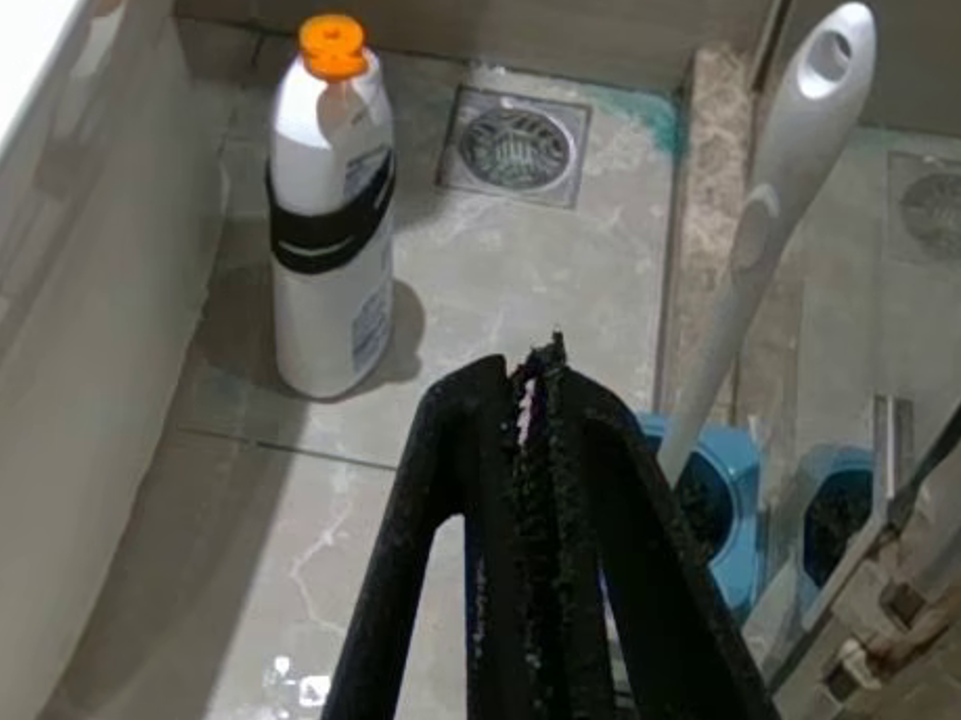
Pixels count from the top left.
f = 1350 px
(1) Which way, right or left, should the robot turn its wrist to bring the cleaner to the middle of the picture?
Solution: left
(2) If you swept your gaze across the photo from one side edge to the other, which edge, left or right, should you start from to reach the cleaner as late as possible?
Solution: right
